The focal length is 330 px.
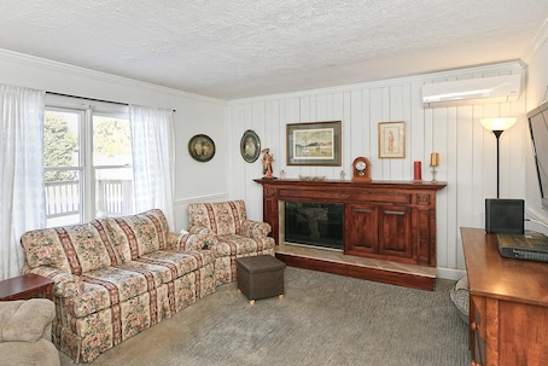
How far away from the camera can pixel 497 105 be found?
352cm

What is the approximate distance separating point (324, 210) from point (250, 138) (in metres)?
1.68

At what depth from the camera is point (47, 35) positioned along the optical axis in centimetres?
243

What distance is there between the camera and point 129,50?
2.78m

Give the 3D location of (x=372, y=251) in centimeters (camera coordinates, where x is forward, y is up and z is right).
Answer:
(423, -86, 125)

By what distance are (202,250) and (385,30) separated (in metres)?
2.88

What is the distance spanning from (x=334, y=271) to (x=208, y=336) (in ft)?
6.34

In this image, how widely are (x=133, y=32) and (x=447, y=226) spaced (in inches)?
152

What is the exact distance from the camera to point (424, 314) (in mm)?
3151

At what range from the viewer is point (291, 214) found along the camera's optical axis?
4948 mm

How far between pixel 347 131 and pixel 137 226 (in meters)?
2.90

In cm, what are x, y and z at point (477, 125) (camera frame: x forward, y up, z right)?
(367, 66, 230)

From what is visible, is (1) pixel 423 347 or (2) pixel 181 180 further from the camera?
(2) pixel 181 180

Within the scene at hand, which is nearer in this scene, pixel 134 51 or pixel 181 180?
pixel 134 51

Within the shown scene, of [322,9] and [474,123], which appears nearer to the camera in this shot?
[322,9]

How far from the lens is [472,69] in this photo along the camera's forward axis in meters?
3.54

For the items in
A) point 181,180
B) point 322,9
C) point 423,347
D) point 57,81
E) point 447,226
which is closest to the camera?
point 322,9

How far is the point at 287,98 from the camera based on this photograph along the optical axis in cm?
490

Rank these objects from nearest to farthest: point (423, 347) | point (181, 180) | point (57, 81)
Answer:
point (423, 347)
point (57, 81)
point (181, 180)

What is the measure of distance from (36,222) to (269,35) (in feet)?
8.89

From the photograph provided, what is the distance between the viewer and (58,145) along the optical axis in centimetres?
337

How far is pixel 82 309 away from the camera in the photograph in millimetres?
2498

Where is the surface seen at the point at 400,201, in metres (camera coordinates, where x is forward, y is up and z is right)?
(3.98, -0.21, 1.52)
